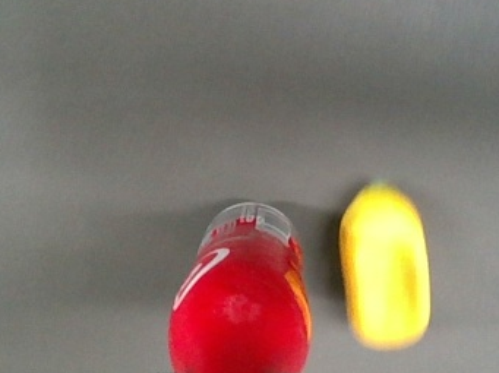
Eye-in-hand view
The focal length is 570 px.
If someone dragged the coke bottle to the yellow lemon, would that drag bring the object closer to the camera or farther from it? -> Farther
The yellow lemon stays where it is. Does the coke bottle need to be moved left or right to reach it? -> Right
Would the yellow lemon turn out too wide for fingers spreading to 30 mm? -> Yep
